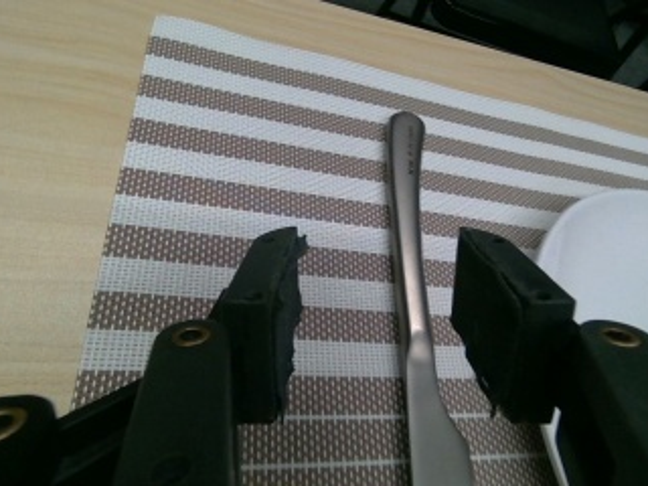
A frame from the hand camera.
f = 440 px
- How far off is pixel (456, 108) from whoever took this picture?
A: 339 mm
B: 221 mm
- B
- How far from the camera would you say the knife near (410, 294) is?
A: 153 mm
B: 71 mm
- A
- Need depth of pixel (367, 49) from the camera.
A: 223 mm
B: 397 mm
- A
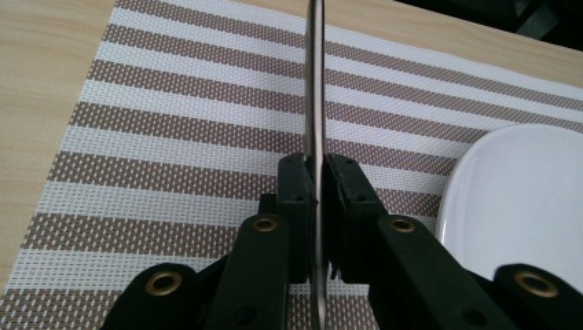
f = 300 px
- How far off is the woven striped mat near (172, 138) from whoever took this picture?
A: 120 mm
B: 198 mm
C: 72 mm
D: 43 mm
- A
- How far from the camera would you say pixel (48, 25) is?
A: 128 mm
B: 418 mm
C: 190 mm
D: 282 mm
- A
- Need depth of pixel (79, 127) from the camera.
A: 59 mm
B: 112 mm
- B
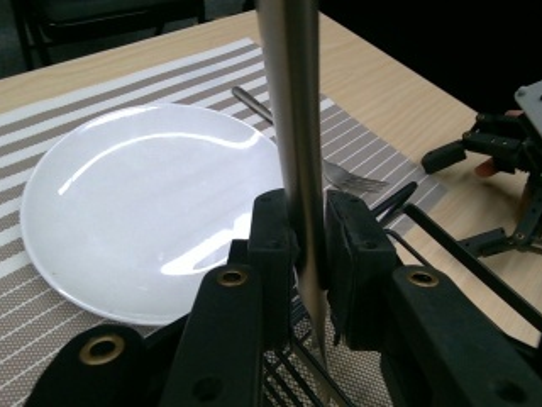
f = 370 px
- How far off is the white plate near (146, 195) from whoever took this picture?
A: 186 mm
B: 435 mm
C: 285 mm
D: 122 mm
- C
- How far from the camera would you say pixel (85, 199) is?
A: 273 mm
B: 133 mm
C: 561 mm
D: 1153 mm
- A
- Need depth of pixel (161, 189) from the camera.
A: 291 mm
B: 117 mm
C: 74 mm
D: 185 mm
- A
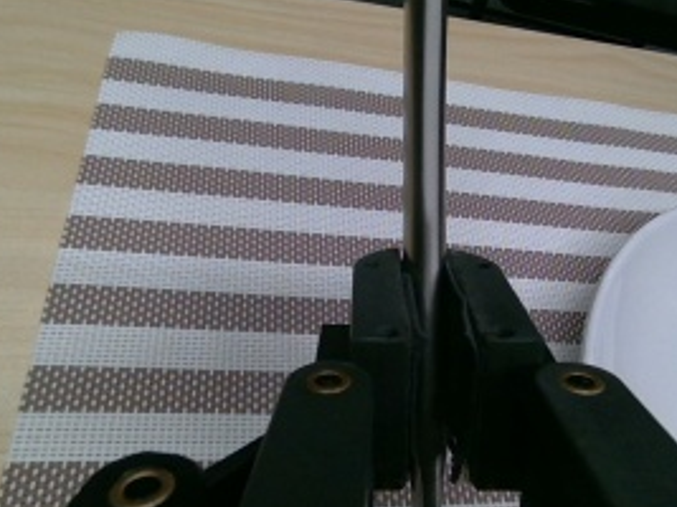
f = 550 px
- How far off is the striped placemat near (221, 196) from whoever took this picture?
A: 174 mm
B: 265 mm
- A
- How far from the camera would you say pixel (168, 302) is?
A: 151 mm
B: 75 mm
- A
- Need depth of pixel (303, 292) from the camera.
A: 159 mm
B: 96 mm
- A
